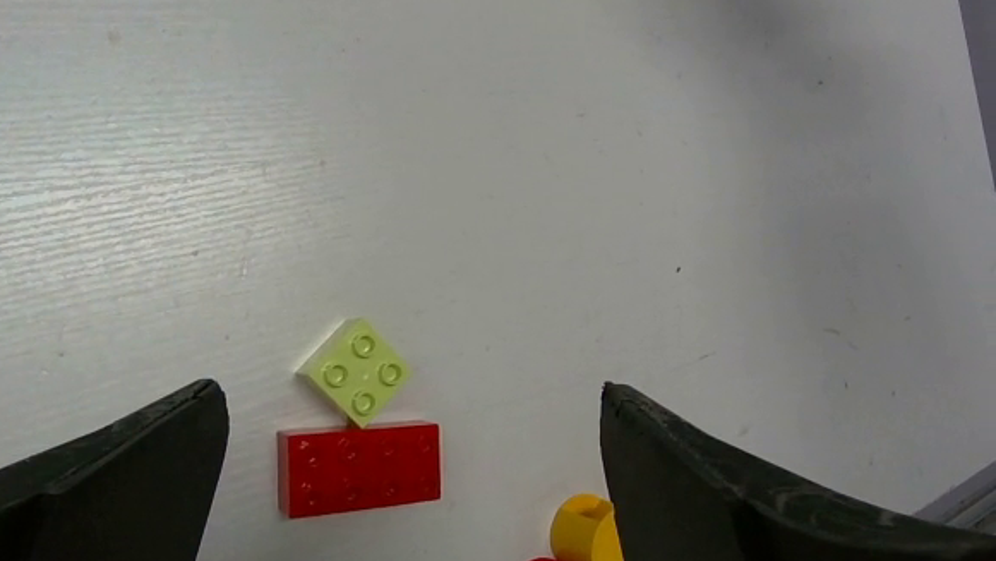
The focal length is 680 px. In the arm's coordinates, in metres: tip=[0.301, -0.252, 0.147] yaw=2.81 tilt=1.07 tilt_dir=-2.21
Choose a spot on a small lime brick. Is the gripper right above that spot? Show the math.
Small lime brick: pixel (357, 371)
Spot straight below the gripper: (263, 395)
Gap right in the picture ≈ 0.032 m
Gap up in the picture ≈ 0.010 m
Picture right, in the arm's axes = (cos(yaw), sin(yaw)) = (cos(2.81), sin(2.81)) = (-0.946, 0.326)
Picture up, in the arm's axes = (-sin(yaw), cos(yaw)) = (-0.326, -0.946)
Move = gap right · picture right + gap up · picture up = 0.032 · (-0.946, 0.326) + 0.010 · (-0.326, -0.946) = (-0.034, 0.001) m
Goal = tip + move = (0.301, -0.252) + (-0.034, 0.001) = (0.267, -0.251) m
Length of the move = √((-0.034)² + 0.001²) = 0.034 m
Lined up (within 0.02 m)? 0.034 ≥ 0.02, so no
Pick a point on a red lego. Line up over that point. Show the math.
Red lego: pixel (335, 470)
Spot straight below the gripper: (263, 395)
Gap right in the picture ≈ 0.024 m
Gap up in the picture ≈ -0.029 m
Picture right, in the arm's axes = (cos(yaw), sin(yaw)) = (cos(2.81), sin(2.81)) = (-0.946, 0.326)
Picture up, in the arm's axes = (-sin(yaw), cos(yaw)) = (-0.326, -0.946)
Move = gap right · picture right + gap up · picture up = 0.024 · (-0.946, 0.326) + (-0.029) · (-0.326, -0.946) = (-0.013, 0.035) m
Goal = tip + move = (0.301, -0.252) + (-0.013, 0.035) = (0.288, -0.217) m
Length of the move = √((-0.013)² + 0.035²) = 0.037 m
Lined up before the move (within 0.02 m)? 0.037 ≥ 0.02, so no
